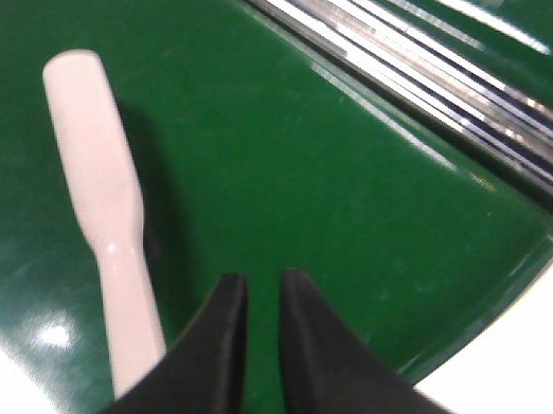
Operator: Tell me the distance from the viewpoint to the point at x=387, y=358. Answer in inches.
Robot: 12.4 inches
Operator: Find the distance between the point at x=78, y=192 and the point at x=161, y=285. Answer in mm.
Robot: 77 millimeters
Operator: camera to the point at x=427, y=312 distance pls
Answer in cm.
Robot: 32.9 centimeters
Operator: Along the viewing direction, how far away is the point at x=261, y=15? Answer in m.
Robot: 0.448 meters
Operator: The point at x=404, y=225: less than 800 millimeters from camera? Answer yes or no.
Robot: yes
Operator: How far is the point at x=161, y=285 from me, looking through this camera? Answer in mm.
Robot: 327 millimeters
